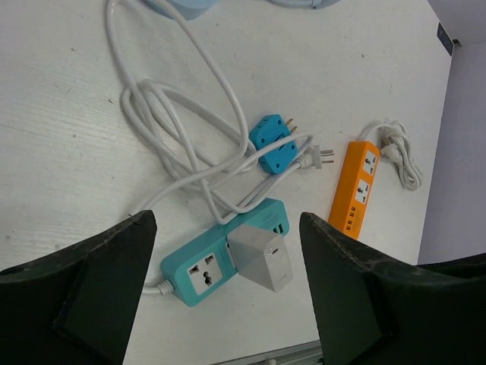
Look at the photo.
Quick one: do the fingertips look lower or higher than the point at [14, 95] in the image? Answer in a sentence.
In the image, the fingertips appear lower than the point at [14, 95].
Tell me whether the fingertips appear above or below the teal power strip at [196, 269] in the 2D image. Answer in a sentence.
In the 2D image, the fingertips are above the teal power strip at [196, 269].
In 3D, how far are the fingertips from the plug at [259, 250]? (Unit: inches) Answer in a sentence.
The plug at [259, 250] is located 5.5 in from the end effector's fingertips.
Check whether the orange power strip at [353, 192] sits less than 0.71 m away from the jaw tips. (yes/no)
yes
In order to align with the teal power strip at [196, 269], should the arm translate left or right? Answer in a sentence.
Aligning the TCP with the teal power strip at [196, 269] requires a shift to the left.
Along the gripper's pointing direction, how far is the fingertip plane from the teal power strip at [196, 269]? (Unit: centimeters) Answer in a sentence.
The gripper's remaining advance to be level with the teal power strip at [196, 269] is 4.3 cm.
